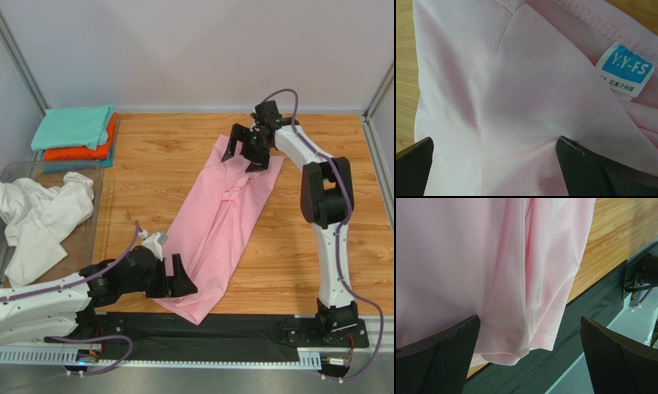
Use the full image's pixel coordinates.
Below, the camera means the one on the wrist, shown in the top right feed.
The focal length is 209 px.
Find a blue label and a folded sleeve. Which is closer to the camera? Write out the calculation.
Blue label: at (625, 69), depth: about 10.6 cm
Folded sleeve: at (526, 189), depth: about 16.0 cm
Depths: 10.6 < 16.0
Closer: blue label
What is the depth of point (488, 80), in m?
0.14
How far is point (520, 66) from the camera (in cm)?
12.4
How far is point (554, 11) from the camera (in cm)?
11.3
